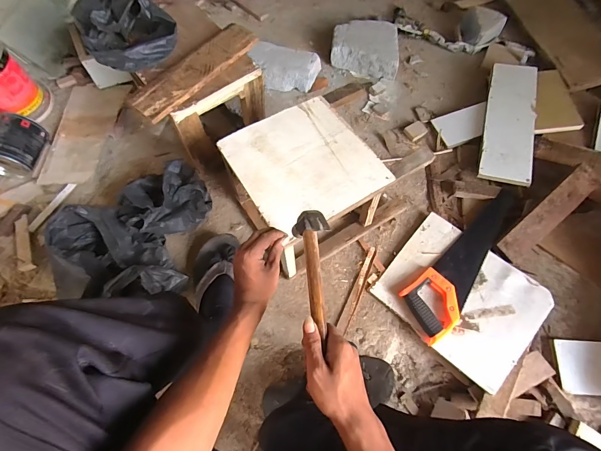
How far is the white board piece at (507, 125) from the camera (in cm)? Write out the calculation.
Endpoints: (516, 65), (504, 183)
Physical size ≈ 32.2 cm
Size in the image = √((516 − 504)² + (183 − 65)²) = 119 px
Focal length ≈ 320 px
Depth = focal length × physical size / size in the image = 320 × 32.2 / 119 = 86.6 cm
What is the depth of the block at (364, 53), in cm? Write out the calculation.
Endpoints: (330, 51), (398, 51)
Physical size ≈ 21.2 cm
Size in the image = 398 − 330 = 68 px
Depth = focal length × physical size / size in the image = 320 × 21.2 / 68 = 99.8 cm
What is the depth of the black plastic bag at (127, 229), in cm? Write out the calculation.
Endpoints: (48, 219), (204, 219)
Physical size ≈ 34.5 cm
Size in the image = 204 − 48 = 156 px
Depth = focal length × physical size / size in the image = 320 × 34.5 / 156 = 70.8 cm
